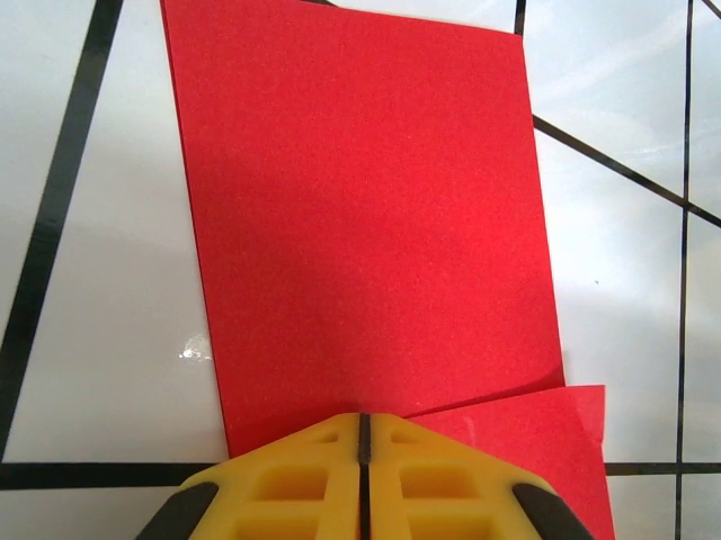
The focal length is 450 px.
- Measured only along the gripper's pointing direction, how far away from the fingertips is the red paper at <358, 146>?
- 3.5 cm.
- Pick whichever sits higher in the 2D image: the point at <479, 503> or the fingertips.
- The fingertips.
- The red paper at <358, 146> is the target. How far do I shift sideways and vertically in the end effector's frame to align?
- Left: 0.2 cm and up: 5.3 cm.
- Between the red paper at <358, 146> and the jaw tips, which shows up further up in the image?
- The red paper at <358, 146>.
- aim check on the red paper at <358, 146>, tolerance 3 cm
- Nope.
